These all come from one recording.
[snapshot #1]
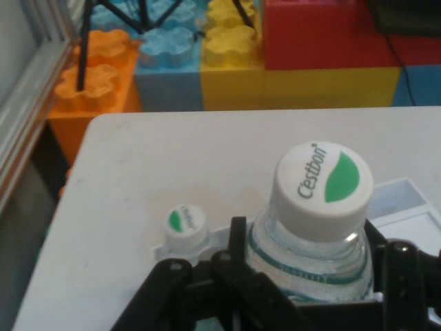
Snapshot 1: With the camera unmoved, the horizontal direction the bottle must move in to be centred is left.
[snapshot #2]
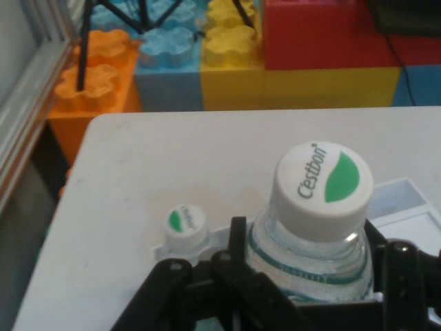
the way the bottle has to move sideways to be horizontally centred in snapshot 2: left.
